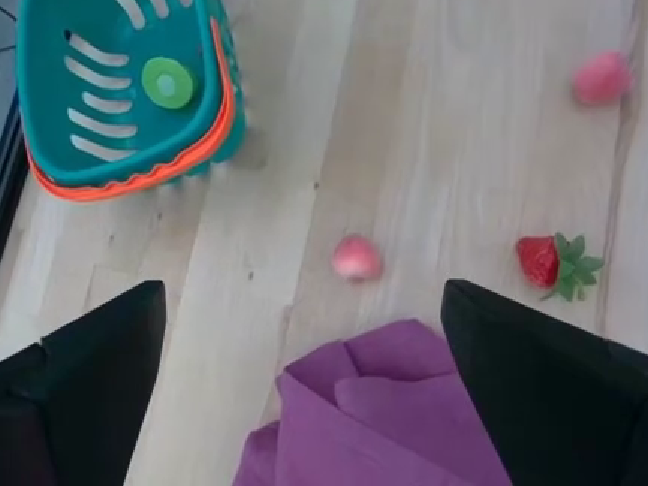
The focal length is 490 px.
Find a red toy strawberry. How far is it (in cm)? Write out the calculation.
Location: (561, 269)
Opposite edges: (559, 234), (559, 295)
Size in the image = 295 - 234 = 61 px
Physical size ~ 3.6 cm
Depth = focal length * physical size / size in the image = 490 * 3.6 / 61 = 28.9 cm
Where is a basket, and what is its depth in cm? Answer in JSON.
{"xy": [129, 74], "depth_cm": 45.8}
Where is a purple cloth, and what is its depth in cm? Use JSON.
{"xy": [377, 426], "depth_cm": 25.5}
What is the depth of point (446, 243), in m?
0.326
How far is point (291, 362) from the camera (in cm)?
31.3
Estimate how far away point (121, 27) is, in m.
0.464
